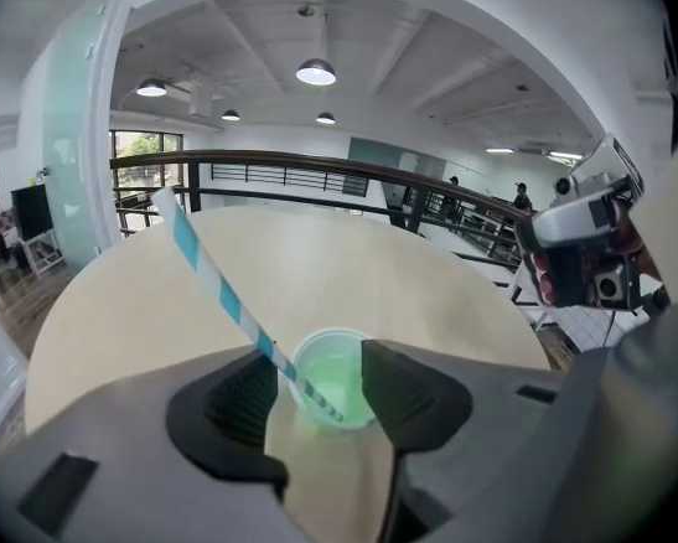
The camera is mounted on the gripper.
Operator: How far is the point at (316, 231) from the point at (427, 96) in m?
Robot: around 6.18 m
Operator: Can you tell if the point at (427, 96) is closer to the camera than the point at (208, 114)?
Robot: no
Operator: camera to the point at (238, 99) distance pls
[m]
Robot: around 4.18 m
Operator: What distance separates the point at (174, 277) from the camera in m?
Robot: around 0.24 m
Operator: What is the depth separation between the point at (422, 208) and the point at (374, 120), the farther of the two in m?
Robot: around 4.14 m
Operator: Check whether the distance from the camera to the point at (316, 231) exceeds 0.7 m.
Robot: no
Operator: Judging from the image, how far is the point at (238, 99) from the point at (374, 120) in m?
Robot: around 4.68 m
